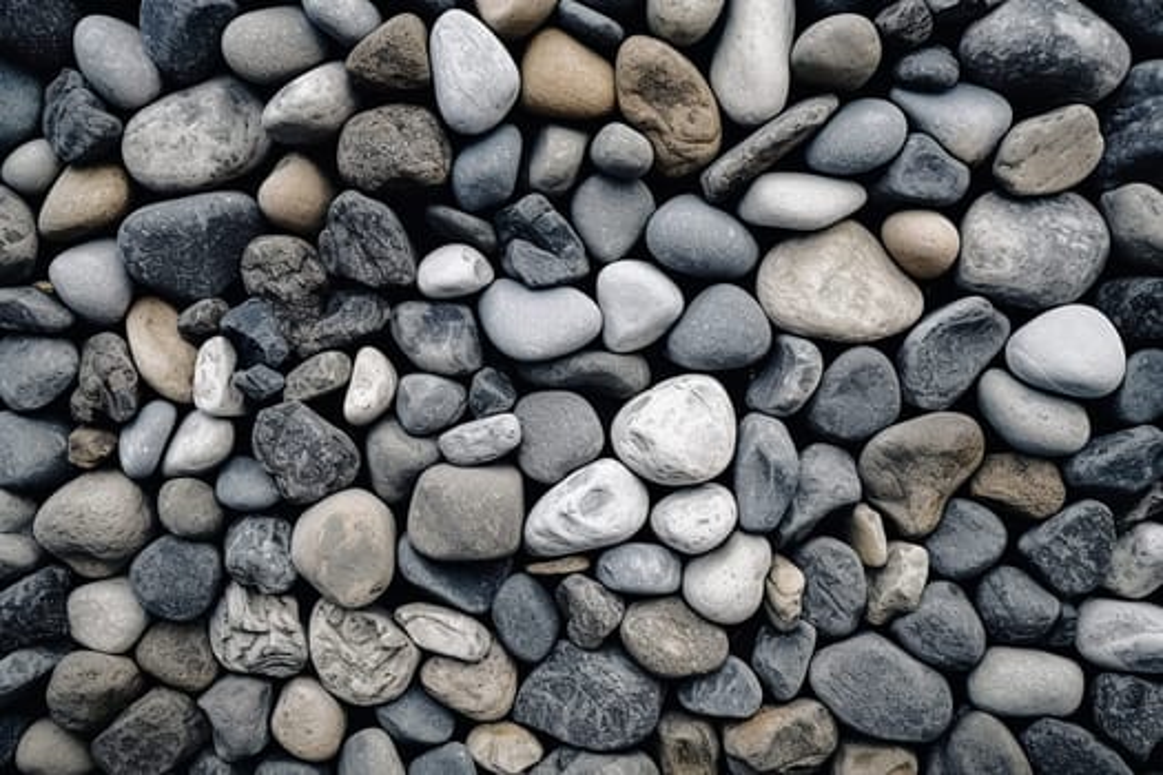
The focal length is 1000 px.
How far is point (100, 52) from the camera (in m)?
0.389
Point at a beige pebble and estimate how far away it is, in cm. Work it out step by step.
Position in the image: (160, 348)
Opposite edges: (140, 300), (182, 401)
Span in the image = sqrt((182 - 140)^2 + (401 - 300)^2) = 109 px
True span: about 4.5 cm
Depth = focal length * true span / span in the image = 1000 * 4.5 / 109 = 41.3 cm
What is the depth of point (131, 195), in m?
0.407
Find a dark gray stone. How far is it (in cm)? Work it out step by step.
Position in the image: (590, 698)
Opposite edges: (519, 689), (661, 707)
Span in the image = sqrt((661 - 519)^2 + (707 - 689)^2) = 143 px
True span: about 5.8 cm
Depth = focal length * true span / span in the image = 1000 * 5.8 / 143 = 40.6 cm
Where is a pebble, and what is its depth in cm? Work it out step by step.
Position in the image: (838, 286)
Opposite edges: (760, 273), (920, 302)
Span in the image = sqrt((920 - 760)^2 + (302 - 273)^2) = 163 px
True span: about 6.5 cm
Depth = focal length * true span / span in the image = 1000 * 6.5 / 163 = 39.9 cm
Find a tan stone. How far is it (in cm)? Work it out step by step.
Position in the image: (667, 105)
Opposite edges: (630, 38), (703, 167)
Span in the image = sqrt((703 - 630)^2 + (167 - 38)^2) = 148 px
True span: about 5.7 cm
Depth = focal length * true span / span in the image = 1000 * 5.7 / 148 = 38.5 cm
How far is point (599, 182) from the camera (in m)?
0.397
